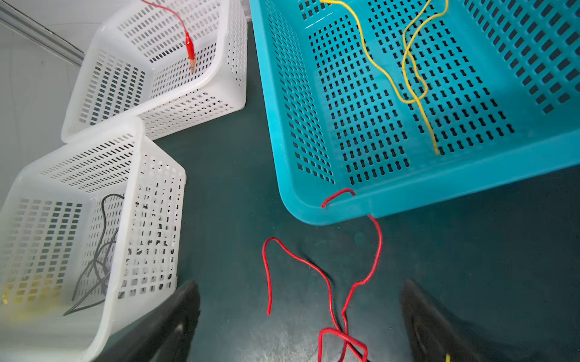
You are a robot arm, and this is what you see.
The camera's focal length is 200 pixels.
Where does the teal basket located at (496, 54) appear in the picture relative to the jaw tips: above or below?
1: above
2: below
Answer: 1: above
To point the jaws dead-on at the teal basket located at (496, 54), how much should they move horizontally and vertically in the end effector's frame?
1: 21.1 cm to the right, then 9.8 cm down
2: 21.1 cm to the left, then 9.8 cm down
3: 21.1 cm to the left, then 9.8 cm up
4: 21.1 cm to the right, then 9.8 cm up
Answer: 4: 21.1 cm to the right, then 9.8 cm up
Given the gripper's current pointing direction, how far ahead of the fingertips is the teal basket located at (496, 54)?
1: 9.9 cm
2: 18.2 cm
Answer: 2: 18.2 cm
